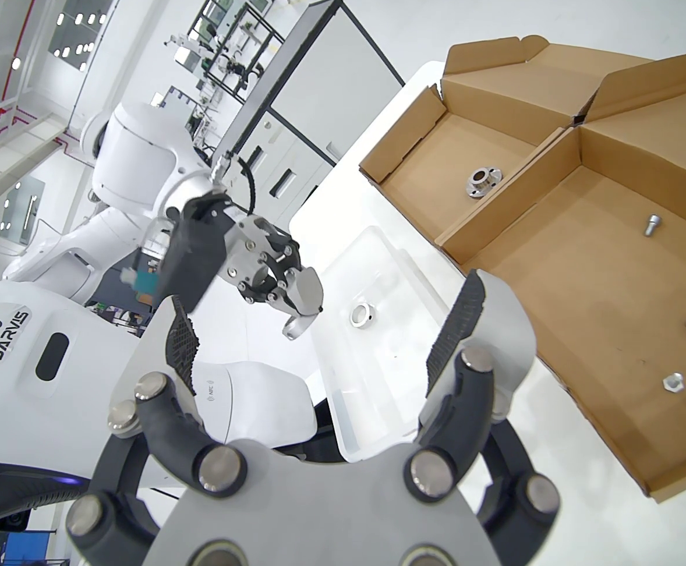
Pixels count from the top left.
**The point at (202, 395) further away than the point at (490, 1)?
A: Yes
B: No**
B

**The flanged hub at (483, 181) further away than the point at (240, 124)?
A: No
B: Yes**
A

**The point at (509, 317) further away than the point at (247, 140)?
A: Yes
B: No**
B

